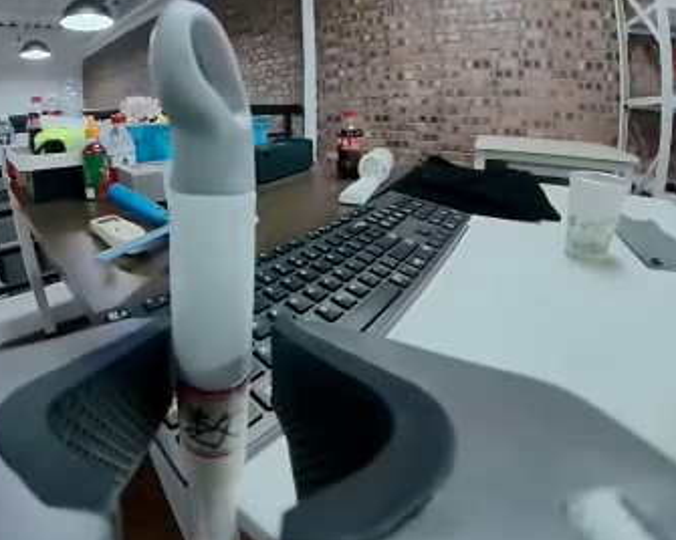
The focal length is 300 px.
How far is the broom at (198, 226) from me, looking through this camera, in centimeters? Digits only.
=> 7.5
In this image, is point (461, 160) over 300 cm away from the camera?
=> No.
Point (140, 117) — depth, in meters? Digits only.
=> 0.903
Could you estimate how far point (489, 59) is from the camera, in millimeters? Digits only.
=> 1668
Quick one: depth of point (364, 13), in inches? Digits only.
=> 69.7
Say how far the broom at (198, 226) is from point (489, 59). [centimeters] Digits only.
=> 227.6
